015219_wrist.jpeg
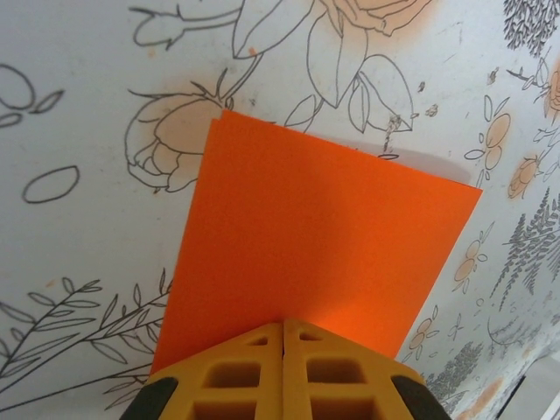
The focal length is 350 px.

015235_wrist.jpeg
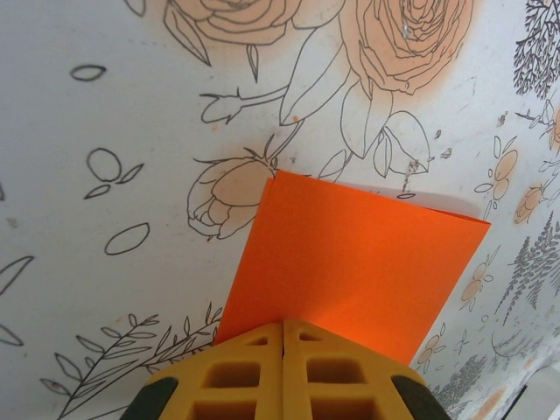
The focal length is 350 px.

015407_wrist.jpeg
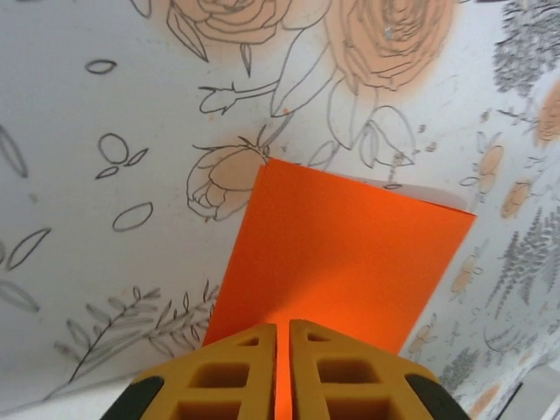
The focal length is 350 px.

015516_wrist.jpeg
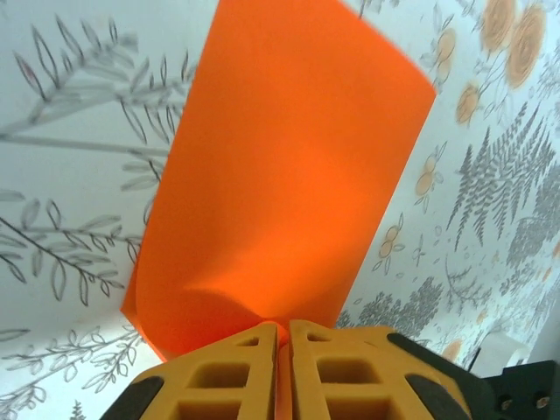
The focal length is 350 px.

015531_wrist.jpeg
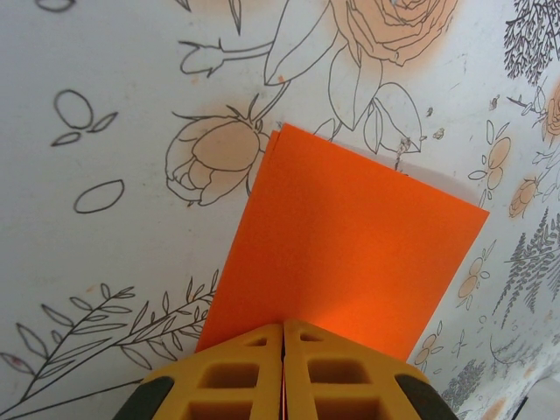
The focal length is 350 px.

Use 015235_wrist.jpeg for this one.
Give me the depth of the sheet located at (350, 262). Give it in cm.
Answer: 9.5cm
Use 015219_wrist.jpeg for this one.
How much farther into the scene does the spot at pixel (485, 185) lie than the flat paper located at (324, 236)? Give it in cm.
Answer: 3.9cm
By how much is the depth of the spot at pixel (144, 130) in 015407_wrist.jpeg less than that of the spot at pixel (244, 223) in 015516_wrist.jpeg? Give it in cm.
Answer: 4.6cm
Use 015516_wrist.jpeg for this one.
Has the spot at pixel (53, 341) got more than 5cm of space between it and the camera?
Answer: Yep
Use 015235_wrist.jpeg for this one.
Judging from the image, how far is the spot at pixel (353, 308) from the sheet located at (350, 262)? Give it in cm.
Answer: 1.9cm
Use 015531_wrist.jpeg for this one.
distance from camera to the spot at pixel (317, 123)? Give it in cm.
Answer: 7.4cm
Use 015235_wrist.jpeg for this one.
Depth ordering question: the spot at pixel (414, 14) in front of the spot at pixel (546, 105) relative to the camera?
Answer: Yep
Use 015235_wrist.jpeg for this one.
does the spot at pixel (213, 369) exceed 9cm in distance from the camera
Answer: Nope
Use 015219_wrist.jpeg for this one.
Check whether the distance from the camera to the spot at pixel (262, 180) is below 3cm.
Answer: Nope
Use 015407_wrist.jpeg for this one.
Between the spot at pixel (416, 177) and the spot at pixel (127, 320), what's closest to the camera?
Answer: The spot at pixel (127, 320)
